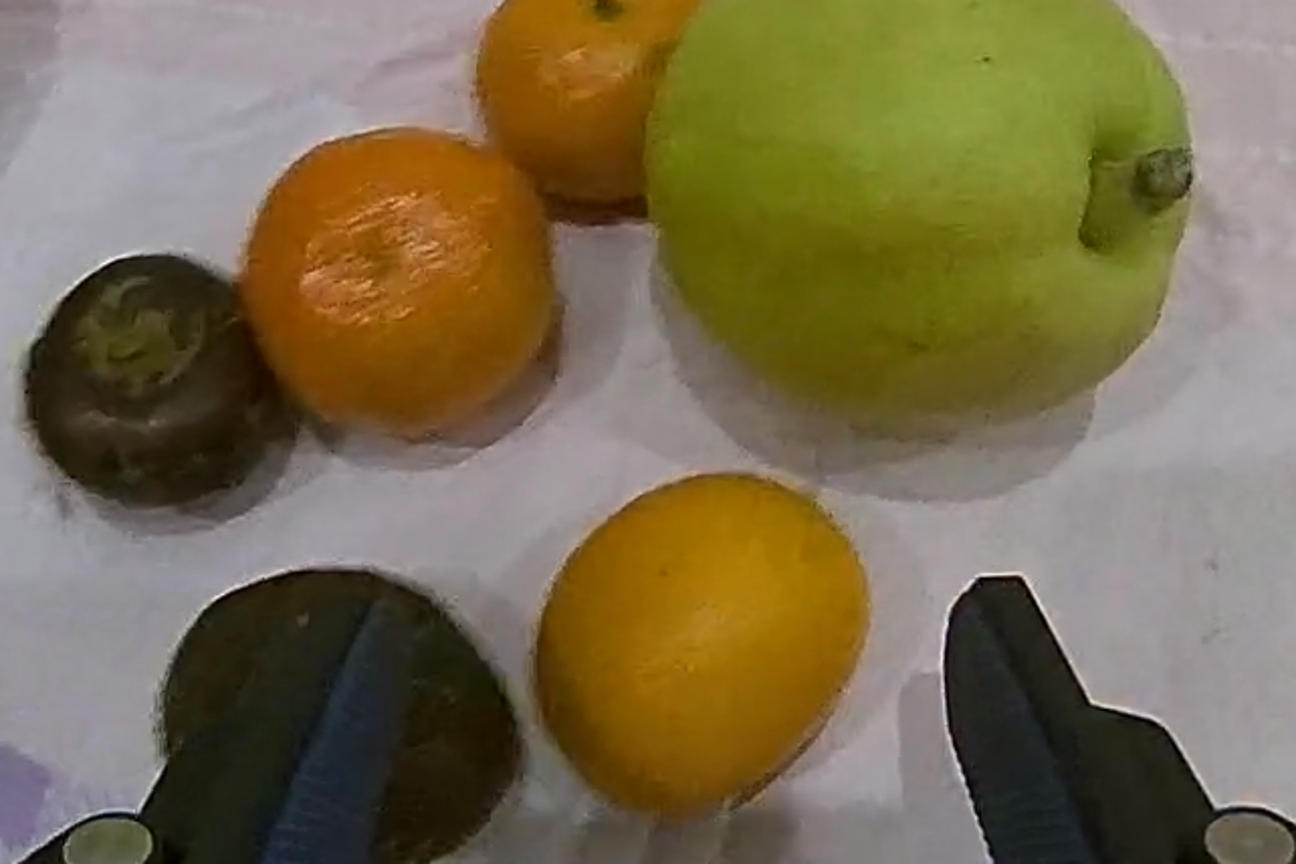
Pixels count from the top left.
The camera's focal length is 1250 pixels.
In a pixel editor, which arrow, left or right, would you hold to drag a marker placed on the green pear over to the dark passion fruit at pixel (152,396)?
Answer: Left
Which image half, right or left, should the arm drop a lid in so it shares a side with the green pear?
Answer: Right
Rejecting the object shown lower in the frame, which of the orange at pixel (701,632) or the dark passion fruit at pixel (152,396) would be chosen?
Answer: The dark passion fruit
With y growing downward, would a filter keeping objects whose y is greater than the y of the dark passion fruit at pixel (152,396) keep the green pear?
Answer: No
